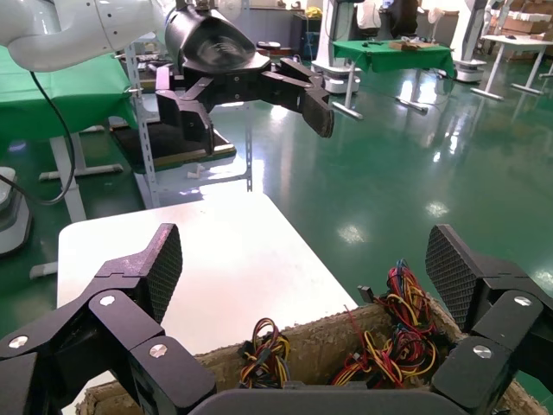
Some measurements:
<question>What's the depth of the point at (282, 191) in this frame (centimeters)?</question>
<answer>259.2</answer>
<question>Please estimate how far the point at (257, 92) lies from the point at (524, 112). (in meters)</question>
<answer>4.776</answer>
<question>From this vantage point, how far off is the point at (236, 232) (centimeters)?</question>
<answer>102.5</answer>
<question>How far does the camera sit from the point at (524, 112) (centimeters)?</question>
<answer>412.9</answer>
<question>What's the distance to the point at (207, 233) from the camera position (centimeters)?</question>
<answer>101.8</answer>
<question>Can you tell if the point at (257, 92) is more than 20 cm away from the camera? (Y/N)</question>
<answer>Y</answer>
